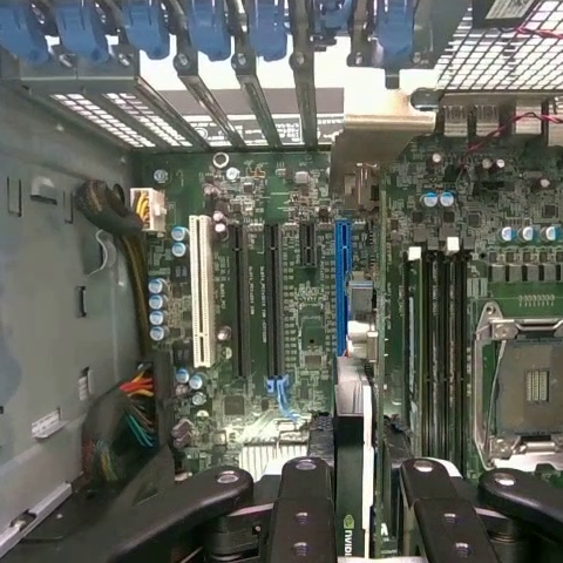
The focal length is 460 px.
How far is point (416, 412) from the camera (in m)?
0.273
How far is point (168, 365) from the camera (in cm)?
26.5
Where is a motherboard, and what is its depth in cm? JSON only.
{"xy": [516, 260], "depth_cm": 27.4}
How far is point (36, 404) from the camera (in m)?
0.179
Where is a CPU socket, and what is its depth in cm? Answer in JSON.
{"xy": [540, 407], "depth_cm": 27.8}
